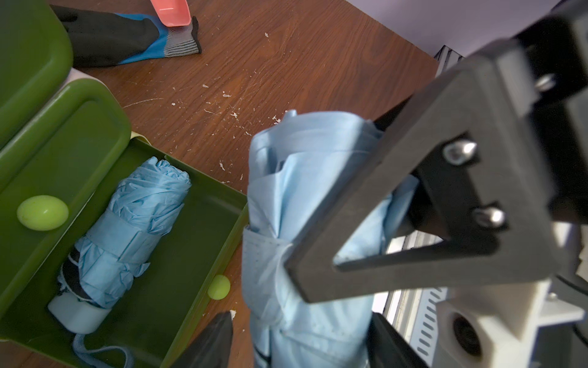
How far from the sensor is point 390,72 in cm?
45.0

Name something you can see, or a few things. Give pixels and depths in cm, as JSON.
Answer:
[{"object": "table", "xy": [302, 63], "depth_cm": 40.1}, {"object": "open drawer", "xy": [190, 249], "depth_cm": 25.7}, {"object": "blue umbrella", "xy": [286, 178], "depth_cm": 7.4}]

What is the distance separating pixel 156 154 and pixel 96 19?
0.240 m

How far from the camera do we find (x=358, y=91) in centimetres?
41.2

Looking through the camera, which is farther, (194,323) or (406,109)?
(194,323)

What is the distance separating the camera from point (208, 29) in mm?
373

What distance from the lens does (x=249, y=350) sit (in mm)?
242

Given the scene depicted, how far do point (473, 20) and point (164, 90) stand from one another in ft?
2.020

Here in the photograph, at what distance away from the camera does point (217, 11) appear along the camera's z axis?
0.391 m

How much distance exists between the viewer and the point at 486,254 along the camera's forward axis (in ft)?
0.210

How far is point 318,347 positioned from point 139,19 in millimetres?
490

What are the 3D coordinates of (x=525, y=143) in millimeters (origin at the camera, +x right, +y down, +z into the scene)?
(62, -14, 55)

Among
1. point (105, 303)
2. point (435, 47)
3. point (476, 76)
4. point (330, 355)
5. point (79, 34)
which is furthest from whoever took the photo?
point (435, 47)

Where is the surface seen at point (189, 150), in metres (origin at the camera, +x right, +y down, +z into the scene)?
(-0.153, -0.067, 0.299)

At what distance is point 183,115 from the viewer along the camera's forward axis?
0.313 metres

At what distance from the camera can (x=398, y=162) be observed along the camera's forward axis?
2.43 inches

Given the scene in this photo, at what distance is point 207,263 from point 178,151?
0.155 metres

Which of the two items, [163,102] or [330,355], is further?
[163,102]
